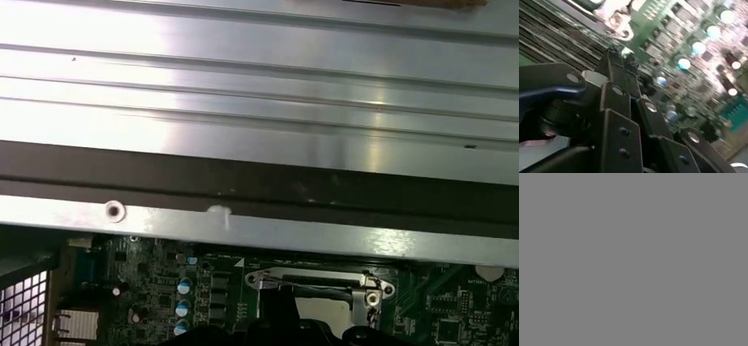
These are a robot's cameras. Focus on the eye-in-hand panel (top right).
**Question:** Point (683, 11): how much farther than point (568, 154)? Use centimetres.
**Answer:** 11.9

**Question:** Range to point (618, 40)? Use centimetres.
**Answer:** 21.2

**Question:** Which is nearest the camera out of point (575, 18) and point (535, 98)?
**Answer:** point (535, 98)

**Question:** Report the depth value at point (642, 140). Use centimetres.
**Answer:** 10.7

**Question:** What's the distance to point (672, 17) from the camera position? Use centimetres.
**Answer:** 20.8

